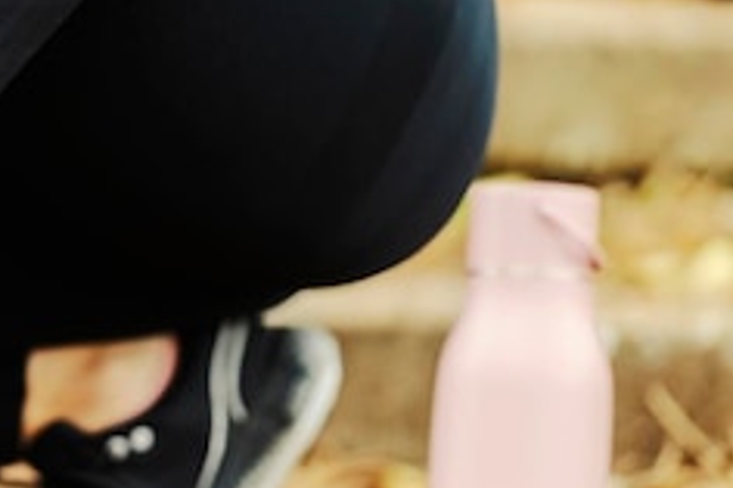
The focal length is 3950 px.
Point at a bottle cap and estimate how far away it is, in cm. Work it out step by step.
Position in the image: (532, 228)
Edges: (470, 228), (597, 228)
Size in the image = 597 − 470 = 127 px
Real size ≈ 5.6 cm
Depth = focal length × real size ÷ size in the image = 3950 × 5.6 ÷ 127 = 174.2 cm
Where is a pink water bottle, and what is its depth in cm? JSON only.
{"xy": [517, 467], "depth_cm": 174.8}
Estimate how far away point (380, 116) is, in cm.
223.1
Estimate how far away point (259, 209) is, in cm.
224.5
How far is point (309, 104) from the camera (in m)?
2.20
